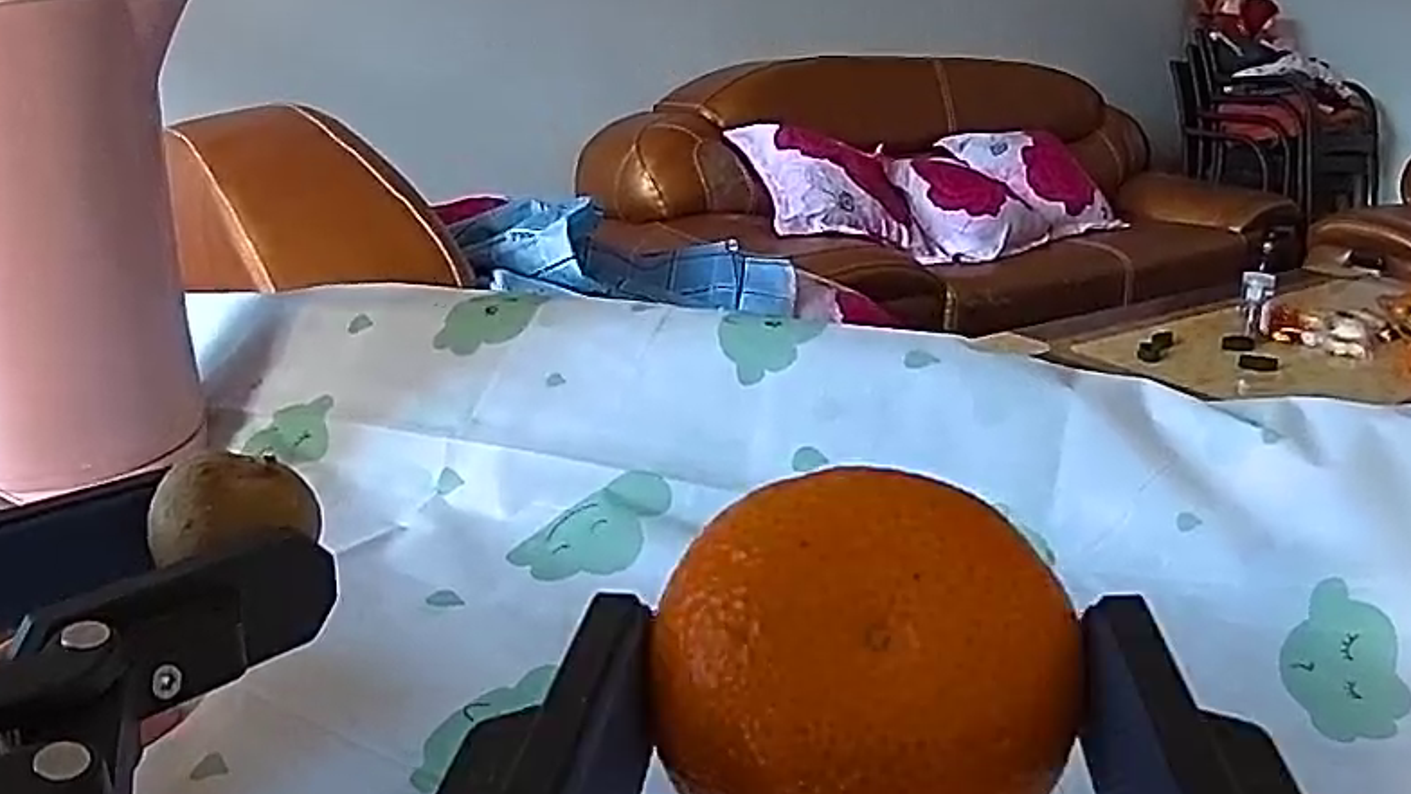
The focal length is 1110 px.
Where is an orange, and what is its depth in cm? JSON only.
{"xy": [862, 652], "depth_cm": 10.2}
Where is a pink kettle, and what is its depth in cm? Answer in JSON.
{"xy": [53, 351], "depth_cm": 36.3}
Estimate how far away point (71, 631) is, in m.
0.111
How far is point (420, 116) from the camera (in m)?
2.521
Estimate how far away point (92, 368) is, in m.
0.378
